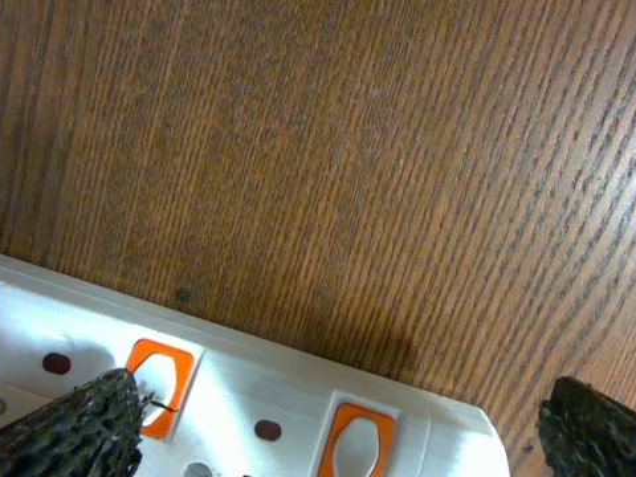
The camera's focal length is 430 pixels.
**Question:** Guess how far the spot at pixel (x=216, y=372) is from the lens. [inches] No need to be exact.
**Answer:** 4 inches

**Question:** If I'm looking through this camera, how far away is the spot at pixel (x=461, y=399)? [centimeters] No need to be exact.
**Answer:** 13 centimeters

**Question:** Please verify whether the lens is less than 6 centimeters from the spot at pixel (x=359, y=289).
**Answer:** no

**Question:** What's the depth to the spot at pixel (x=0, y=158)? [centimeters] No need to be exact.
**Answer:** 13 centimeters

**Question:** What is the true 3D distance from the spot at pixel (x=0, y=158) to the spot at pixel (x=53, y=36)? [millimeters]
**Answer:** 39 millimeters

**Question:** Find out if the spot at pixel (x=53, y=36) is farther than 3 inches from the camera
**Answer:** yes

